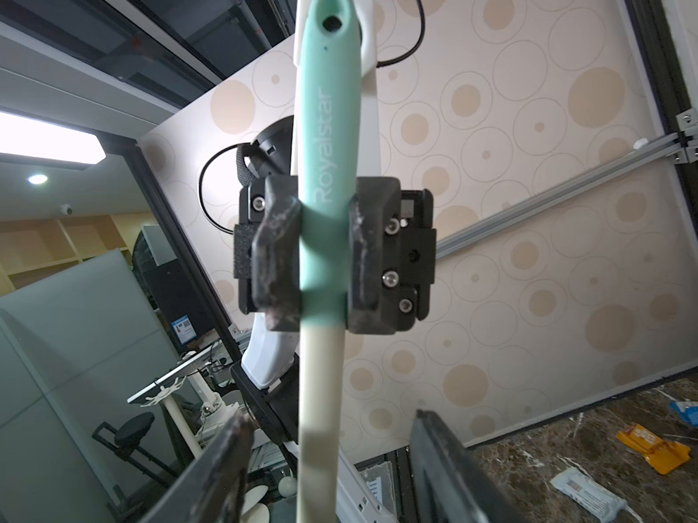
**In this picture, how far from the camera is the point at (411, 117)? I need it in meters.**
0.636

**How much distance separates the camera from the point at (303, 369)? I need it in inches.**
3.8

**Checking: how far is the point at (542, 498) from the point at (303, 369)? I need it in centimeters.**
67.7

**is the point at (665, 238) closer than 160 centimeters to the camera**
Yes.

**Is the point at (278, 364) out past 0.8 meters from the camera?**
No.

